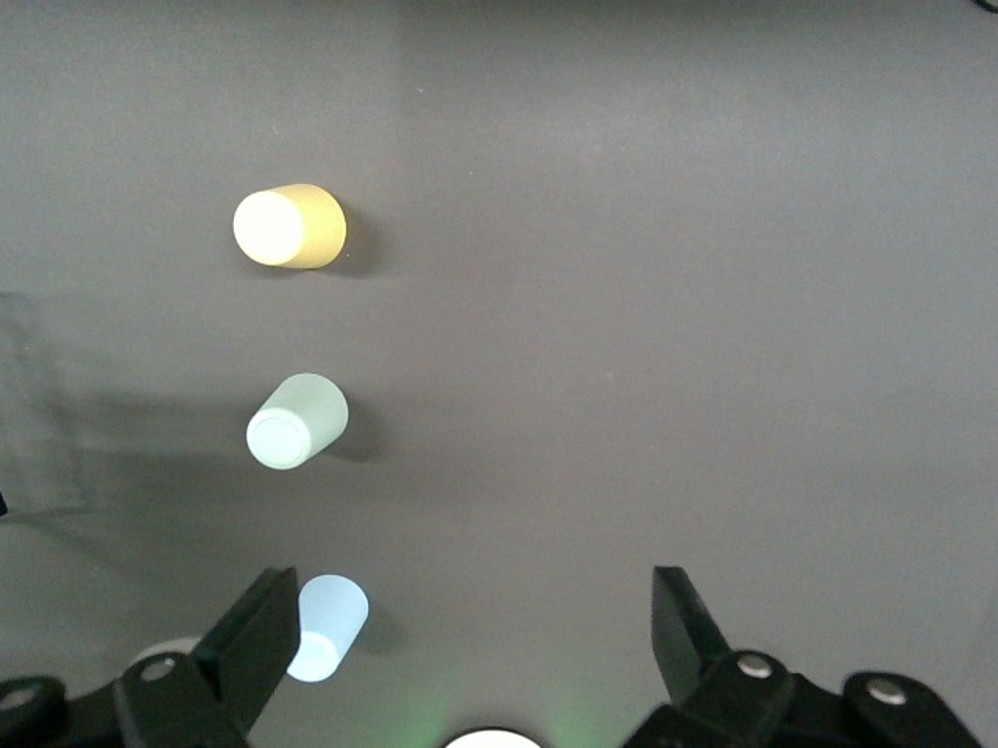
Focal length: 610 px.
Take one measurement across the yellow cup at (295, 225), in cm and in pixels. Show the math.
Real size ~ 9.8 cm
Edge pixels: (233, 225), (345, 225)
Size in pixels = 345 - 233 = 112 px
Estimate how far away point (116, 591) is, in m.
0.651
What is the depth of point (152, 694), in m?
0.100
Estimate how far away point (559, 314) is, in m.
0.563
